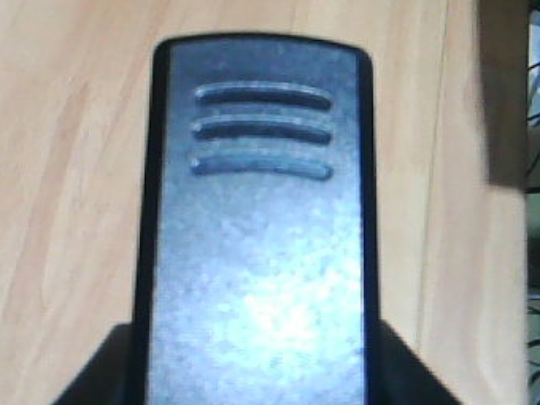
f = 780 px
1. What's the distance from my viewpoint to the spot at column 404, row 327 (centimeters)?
30.1cm
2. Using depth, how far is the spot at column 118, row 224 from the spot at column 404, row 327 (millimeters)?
119mm
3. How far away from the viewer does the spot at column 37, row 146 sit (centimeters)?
32.8cm
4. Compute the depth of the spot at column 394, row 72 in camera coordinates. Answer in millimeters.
370mm
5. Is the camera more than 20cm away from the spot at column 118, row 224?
yes
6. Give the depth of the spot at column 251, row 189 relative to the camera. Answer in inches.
3.8in
